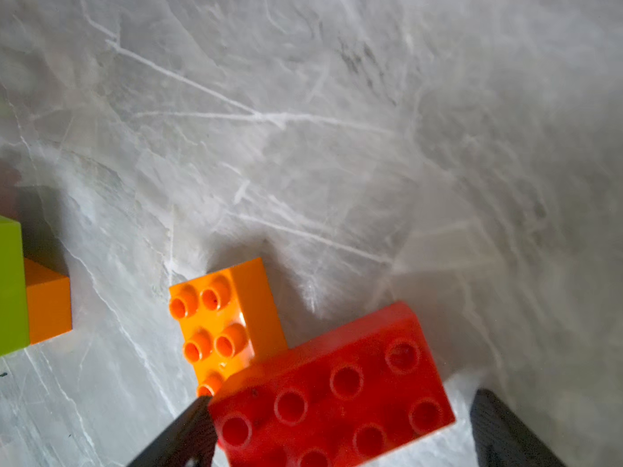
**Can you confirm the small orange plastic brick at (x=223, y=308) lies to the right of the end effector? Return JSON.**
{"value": false}

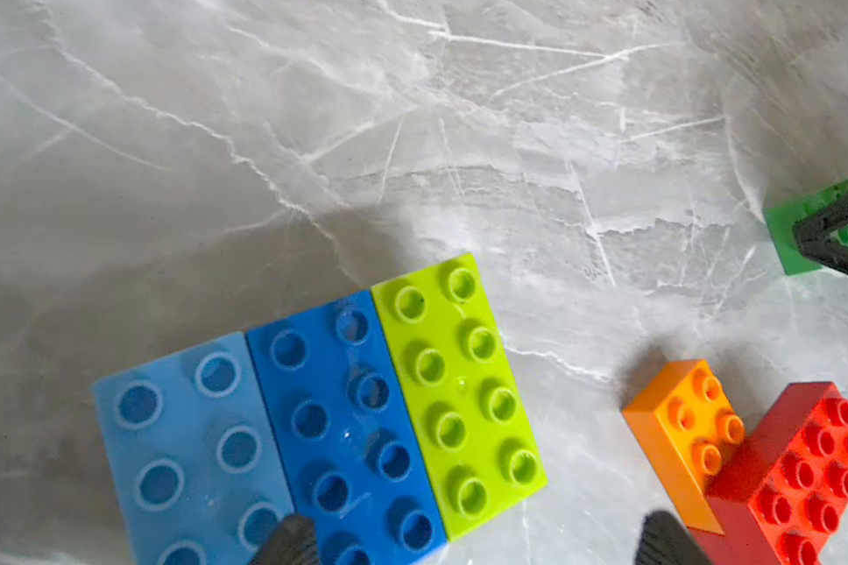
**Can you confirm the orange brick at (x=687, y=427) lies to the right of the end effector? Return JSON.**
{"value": true}

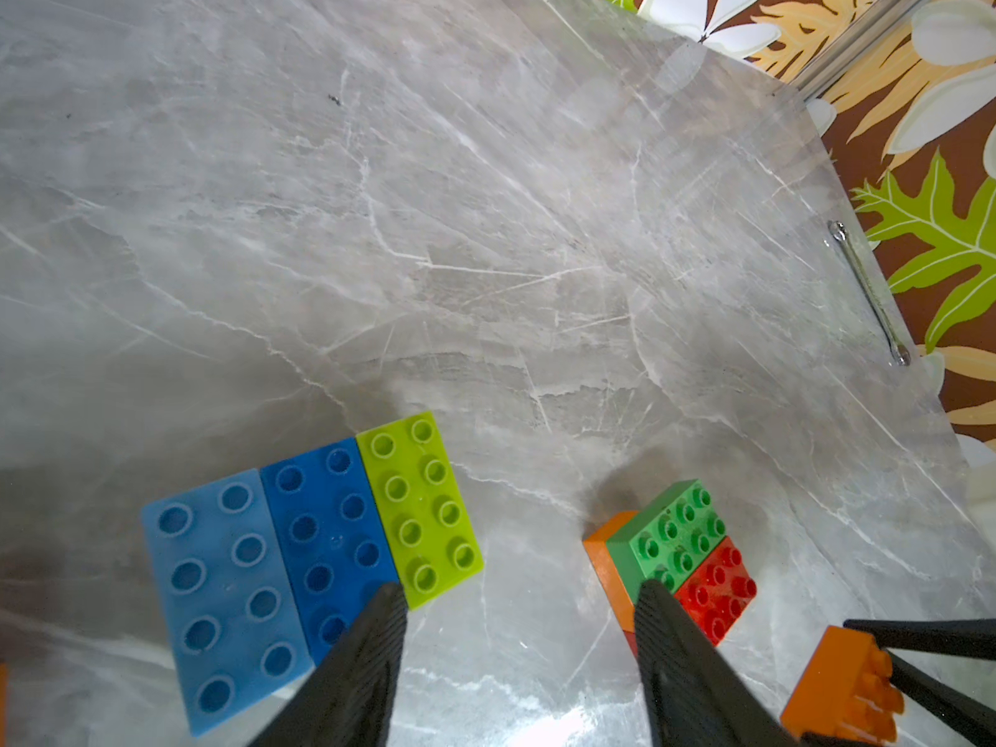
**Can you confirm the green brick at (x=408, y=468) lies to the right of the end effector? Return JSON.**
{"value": false}

